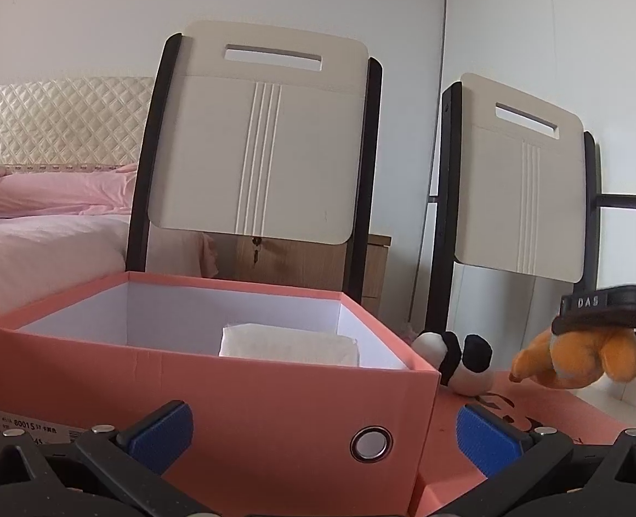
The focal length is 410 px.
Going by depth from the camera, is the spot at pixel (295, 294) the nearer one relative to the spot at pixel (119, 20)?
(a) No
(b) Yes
b
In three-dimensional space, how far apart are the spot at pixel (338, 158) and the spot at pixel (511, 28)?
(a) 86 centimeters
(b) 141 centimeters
a
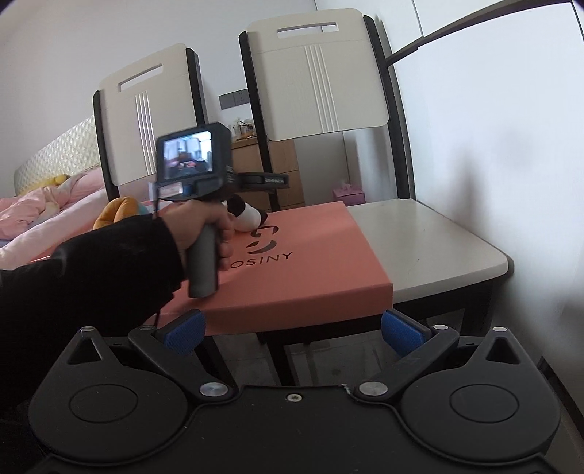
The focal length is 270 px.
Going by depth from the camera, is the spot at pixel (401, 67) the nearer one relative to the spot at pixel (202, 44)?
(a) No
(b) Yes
b
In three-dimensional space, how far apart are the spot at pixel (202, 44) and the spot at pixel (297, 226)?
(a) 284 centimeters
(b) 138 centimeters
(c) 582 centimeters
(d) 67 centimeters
b
